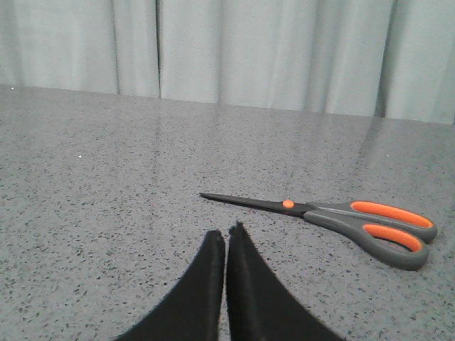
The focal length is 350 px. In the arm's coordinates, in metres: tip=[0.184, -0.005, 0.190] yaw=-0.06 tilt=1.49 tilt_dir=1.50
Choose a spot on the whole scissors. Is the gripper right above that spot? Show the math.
Whole scissors: at (335, 216)
Spot straight below the gripper: below the picture
Offset right in the picture ≈ 0.103 m
Offset up in the picture ≈ 0.157 m
Picture right, in the arm's axes = (cos(yaw), sin(yaw)) = (cos(-0.06), sin(-0.06)) = (0.998, -0.060)
Picture up, in the arm's axes = (-sin(yaw), cos(yaw)) = (0.060, 0.998)
Move = offset right × picture right + offset up × picture up = 0.103 × (0.998, -0.060) + 0.157 × (0.060, 0.998) = (0.112, 0.151) m
Target = tip + move = (0.184, -0.005) + (0.112, 0.151) = (0.296, 0.146) m
Distance to move = √(0.112² + 0.151²) = 0.188 m
Lined up (within 0.02 m)? 0.188 ≥ 0.02, so no
